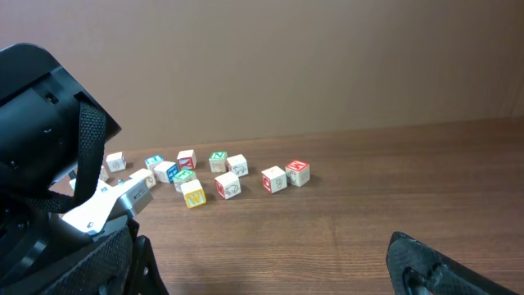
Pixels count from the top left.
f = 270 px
I'm curious how wide the yellow cube at (191, 188) is. (Unit: centimetres)
3.0 centimeters or so.
the pale whitish wooden letter cube at (273, 174), width
(Unit: centimetres)
Best guess: 4.0 centimeters.
Find the distance between the pale whitish wooden letter cube at (273, 174) and the camera. (Unit: centimetres)
It's 43.1 centimeters away.
